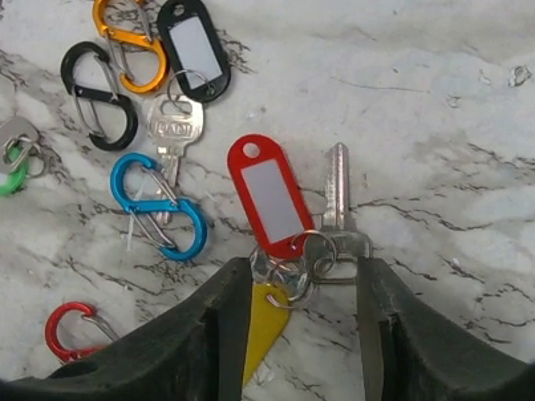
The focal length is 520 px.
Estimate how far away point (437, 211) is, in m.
0.19
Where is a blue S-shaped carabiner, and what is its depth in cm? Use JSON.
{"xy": [179, 206], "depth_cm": 20.0}
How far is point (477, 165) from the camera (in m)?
0.19
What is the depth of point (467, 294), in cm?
18.5
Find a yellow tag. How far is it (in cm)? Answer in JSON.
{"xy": [270, 319], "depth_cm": 19.3}
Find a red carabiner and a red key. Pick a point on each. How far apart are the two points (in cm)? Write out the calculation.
Red carabiner: at (61, 310), depth: about 20.7 cm
Red key: at (259, 166), depth: about 19.7 cm
Difference across the image: about 9.8 cm
Depth difference = 20.7 - 19.7 = 1.0 cm
Distance = sqrt(difference across the image^2 + depth difference^2) = sqrt(9.8^2 + 1.0^2) = 9.9 cm
